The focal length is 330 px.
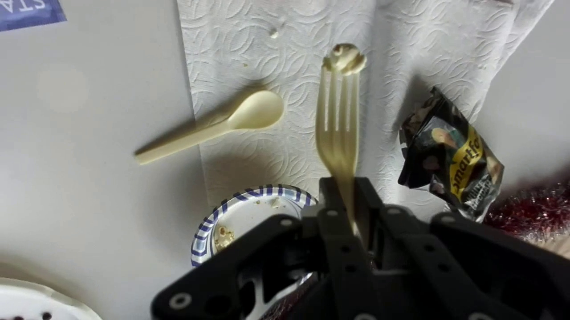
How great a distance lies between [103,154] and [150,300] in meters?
0.183

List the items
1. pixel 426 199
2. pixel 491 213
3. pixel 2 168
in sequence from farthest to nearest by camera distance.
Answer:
pixel 491 213, pixel 426 199, pixel 2 168

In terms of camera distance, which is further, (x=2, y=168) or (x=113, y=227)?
(x=113, y=227)

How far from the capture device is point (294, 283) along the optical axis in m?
0.123

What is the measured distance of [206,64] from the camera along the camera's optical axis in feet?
0.931

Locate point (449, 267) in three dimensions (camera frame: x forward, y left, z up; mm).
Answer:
(90, -45, -29)

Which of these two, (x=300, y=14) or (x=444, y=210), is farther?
(x=444, y=210)

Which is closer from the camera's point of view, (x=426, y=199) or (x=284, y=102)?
(x=284, y=102)

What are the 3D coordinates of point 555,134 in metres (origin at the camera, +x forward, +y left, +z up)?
(0.463, -0.379, 0.039)

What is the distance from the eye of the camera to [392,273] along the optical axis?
0.322ft

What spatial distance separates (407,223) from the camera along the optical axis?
0.395ft

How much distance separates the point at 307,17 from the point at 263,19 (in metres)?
0.040

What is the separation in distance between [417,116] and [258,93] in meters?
0.175

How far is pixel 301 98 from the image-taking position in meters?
0.322

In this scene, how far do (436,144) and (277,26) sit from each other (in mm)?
205

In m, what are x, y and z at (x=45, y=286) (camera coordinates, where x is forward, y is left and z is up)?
(0.317, 0.234, -0.121)

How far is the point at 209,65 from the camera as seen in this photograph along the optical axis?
0.285 meters

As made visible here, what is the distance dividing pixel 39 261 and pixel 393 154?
1.225 feet

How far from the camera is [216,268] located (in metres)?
0.096

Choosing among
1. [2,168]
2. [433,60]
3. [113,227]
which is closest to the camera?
[2,168]

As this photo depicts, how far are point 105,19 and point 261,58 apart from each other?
0.125 m

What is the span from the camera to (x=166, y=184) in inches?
12.59

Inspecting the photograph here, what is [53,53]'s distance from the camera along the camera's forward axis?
9.85 inches
